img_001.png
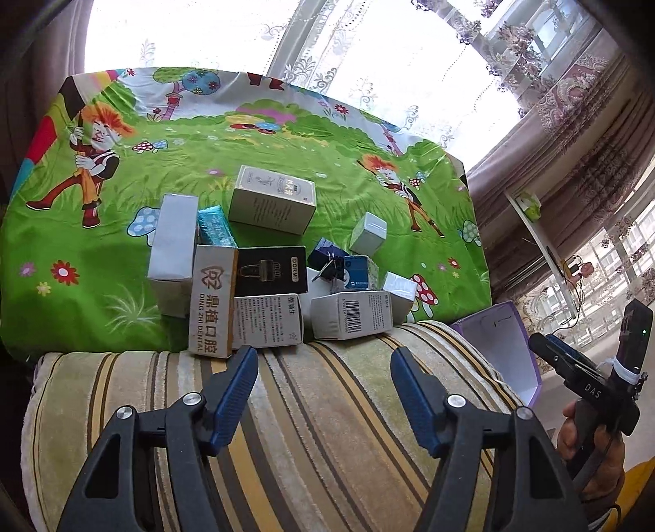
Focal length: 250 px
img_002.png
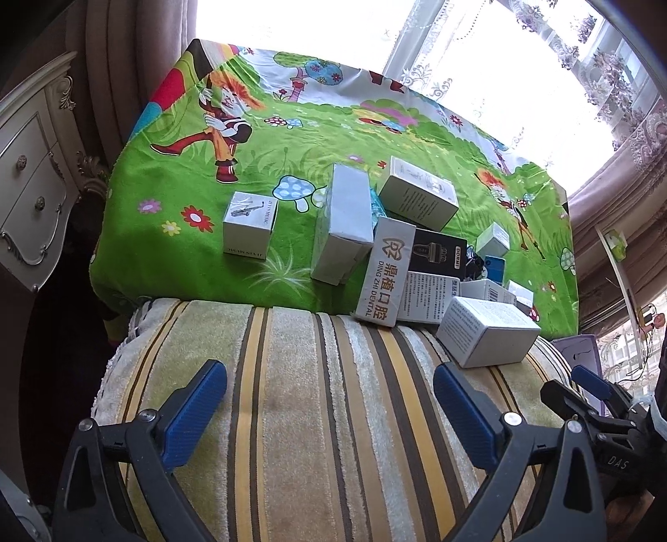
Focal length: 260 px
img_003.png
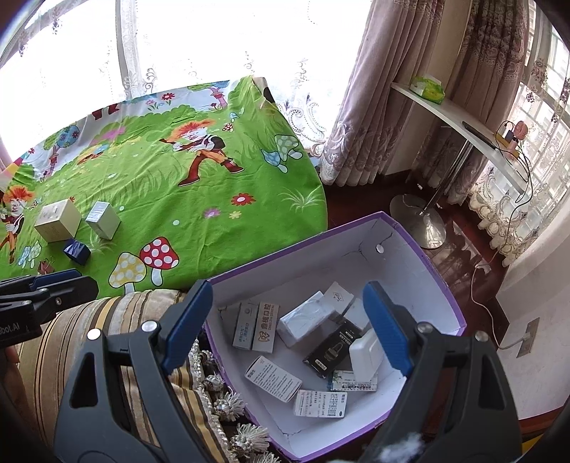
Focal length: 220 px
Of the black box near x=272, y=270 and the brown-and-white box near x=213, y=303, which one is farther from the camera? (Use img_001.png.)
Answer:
The black box is farther.
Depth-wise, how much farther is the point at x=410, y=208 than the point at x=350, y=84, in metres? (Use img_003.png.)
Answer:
It's 0.450 meters deeper.
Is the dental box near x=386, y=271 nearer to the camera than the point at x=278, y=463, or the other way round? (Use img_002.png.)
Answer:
I'd say the point at x=278, y=463.
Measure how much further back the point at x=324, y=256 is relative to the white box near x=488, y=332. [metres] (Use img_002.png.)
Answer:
The point at x=324, y=256 is farther by 0.056 meters.
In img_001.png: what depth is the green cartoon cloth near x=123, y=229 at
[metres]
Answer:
The camera is 0.211 meters from the green cartoon cloth near x=123, y=229.
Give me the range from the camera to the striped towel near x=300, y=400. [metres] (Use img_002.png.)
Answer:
0.116 meters, roughly.
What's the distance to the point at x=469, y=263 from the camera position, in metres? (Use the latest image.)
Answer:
Its depth is about 1.103 meters.
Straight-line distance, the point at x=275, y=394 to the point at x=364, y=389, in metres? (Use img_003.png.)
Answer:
approx 0.131 meters
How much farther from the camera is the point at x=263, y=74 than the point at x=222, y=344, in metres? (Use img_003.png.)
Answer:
0.452 meters.
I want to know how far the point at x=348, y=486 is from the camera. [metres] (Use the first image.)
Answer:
Maybe 0.104 meters.
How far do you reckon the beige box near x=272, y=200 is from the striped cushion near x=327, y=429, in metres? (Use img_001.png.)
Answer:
Estimated: 0.229 meters.
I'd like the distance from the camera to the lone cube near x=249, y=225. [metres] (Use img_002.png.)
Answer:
It's 0.190 meters away.
